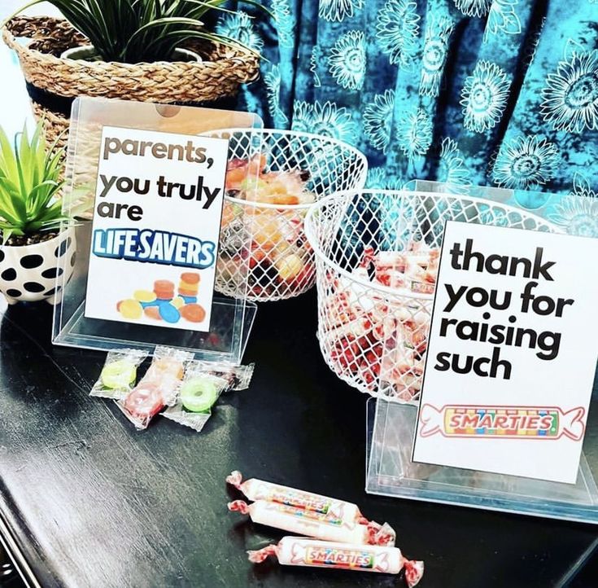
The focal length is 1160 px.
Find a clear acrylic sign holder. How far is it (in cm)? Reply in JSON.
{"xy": [81, 215], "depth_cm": 66.8}
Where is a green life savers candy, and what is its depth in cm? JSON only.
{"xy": [198, 394], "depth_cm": 62.6}
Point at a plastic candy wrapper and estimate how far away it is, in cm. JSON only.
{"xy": [340, 558], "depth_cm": 52.7}
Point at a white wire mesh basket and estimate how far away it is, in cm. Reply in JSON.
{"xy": [386, 278], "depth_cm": 62.8}
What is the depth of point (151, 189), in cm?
64.5
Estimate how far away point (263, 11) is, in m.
0.79
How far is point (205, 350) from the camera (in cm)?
66.0
